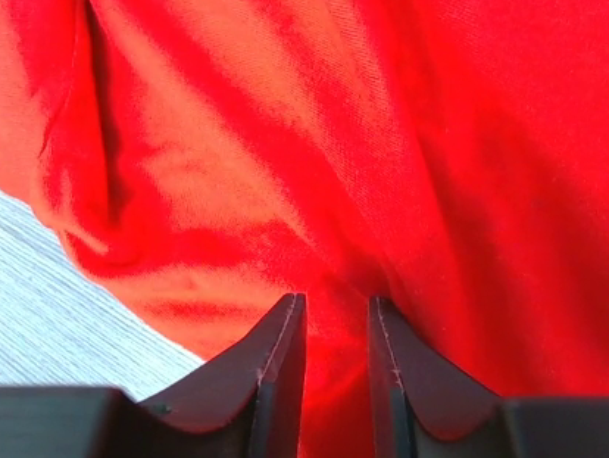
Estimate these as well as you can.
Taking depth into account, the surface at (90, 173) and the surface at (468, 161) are 11.6 cm apart.
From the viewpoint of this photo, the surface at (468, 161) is 12.8 cm away.
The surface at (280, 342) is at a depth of 10.8 cm.
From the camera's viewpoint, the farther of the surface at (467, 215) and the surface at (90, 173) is the surface at (90, 173).
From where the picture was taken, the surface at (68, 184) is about 17.7 cm away.
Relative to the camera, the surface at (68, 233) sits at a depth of 18.4 cm.
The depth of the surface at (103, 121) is 18.8 cm.
